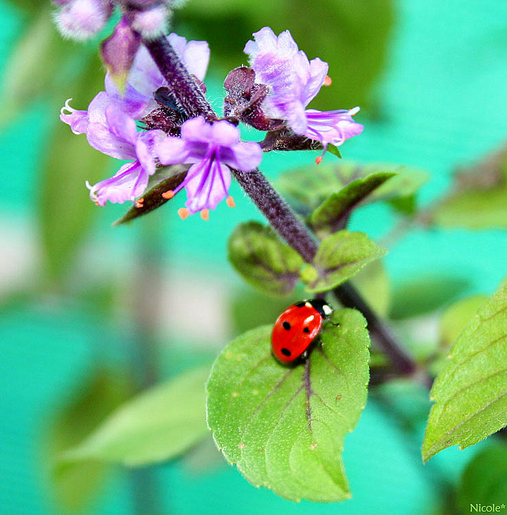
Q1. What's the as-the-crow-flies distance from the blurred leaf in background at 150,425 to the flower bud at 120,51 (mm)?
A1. 67

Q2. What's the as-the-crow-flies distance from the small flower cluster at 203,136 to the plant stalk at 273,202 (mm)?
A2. 11

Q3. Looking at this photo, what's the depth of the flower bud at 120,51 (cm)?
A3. 7.8

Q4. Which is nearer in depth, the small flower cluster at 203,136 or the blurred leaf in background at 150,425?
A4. small flower cluster

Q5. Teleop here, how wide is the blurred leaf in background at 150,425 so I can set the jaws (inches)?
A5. 0.4

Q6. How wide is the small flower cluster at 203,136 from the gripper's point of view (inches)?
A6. 1.0

